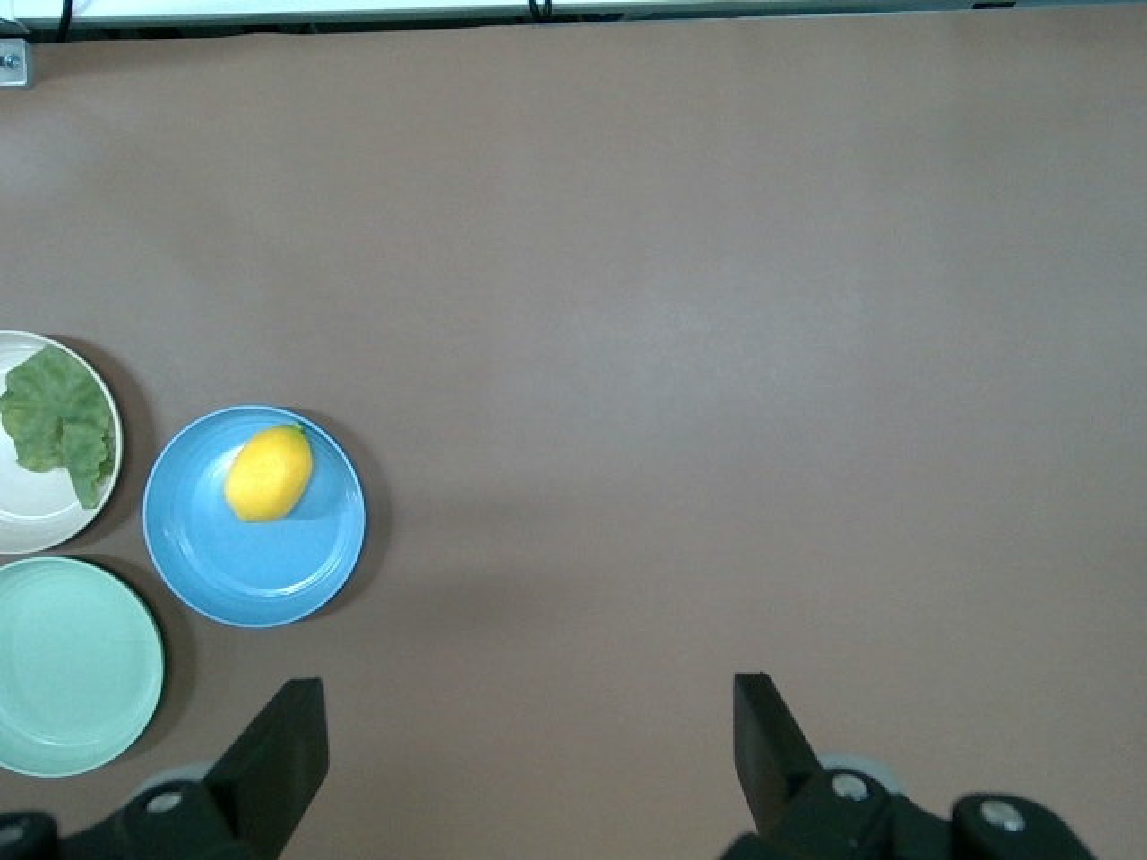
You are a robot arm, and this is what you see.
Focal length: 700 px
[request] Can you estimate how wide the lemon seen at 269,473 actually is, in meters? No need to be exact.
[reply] about 0.06 m
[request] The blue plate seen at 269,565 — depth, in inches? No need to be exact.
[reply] about 25 in
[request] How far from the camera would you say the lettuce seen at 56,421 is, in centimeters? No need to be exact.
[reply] about 62 cm
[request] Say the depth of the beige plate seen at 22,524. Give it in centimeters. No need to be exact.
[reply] about 62 cm
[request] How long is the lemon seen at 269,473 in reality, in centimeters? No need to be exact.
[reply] about 9 cm
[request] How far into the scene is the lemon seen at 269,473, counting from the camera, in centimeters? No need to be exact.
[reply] about 57 cm
